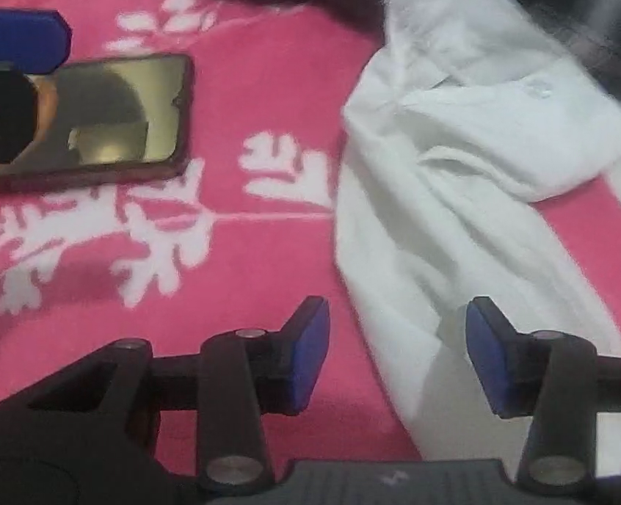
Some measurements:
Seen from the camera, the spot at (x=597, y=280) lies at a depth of 21 cm.
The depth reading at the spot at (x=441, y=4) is 21 cm.
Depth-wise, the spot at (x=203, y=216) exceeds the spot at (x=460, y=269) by 5 cm.
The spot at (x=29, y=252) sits 20 cm from the camera.
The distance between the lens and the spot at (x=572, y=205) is 23 cm.
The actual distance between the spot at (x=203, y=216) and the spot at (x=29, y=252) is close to 7 cm.
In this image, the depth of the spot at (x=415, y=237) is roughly 18 cm.
